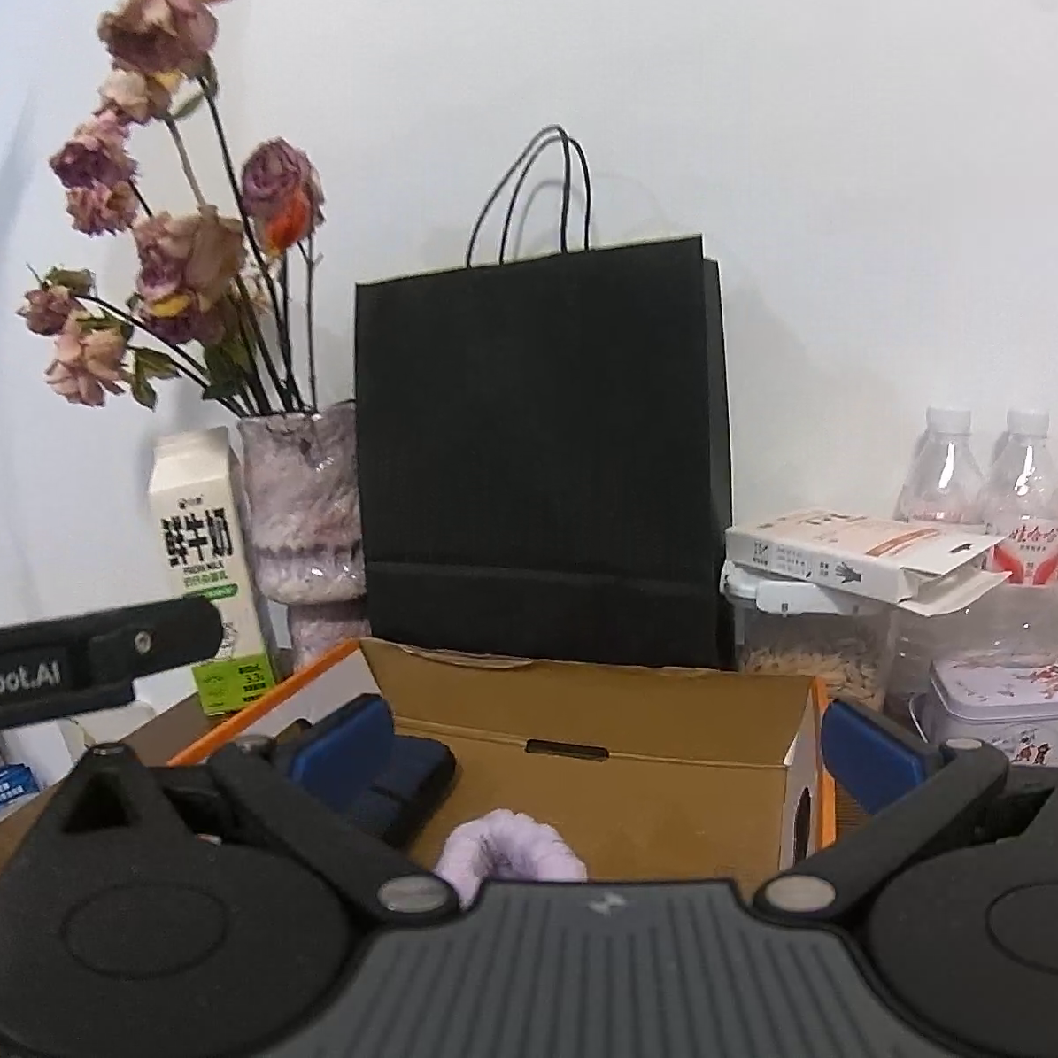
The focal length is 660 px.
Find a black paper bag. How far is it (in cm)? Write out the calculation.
Location: (541, 464)
Edge pixels: (536, 258), (552, 659)
Size in pixels = sqrt((552 - 536)**2 + (659 - 258)**2) = 401 px
True size ~ 25.6 cm
Depth = focal length * true size / size in pixels = 660 * 25.6 / 401 = 42.1 cm
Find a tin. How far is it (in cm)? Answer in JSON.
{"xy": [1006, 708], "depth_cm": 33.5}
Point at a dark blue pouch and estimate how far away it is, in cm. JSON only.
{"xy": [404, 783], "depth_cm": 35.4}
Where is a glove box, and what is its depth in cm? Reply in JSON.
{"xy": [857, 552], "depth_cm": 34.8}
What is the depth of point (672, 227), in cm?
44.4
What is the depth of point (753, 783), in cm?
38.7
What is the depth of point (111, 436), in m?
0.664
